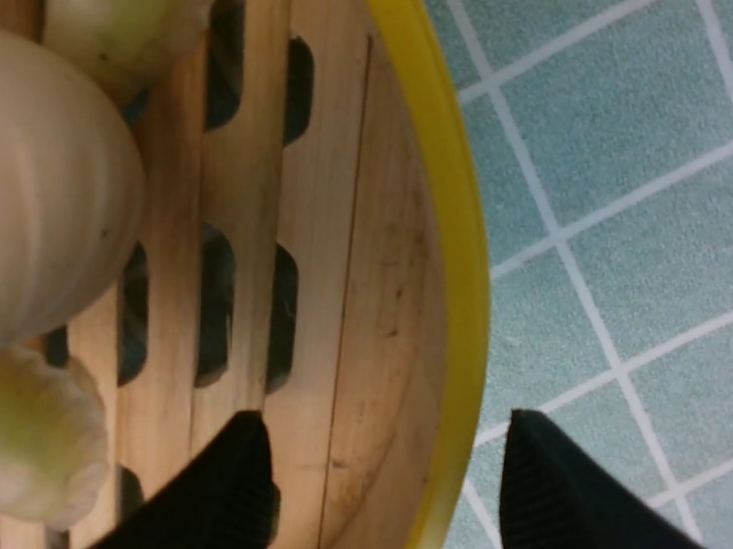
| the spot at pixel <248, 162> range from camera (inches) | 5.0 |
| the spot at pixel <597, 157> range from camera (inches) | 6.2 |
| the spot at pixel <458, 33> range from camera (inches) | 5.9 |
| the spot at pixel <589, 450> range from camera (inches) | 7.0 |
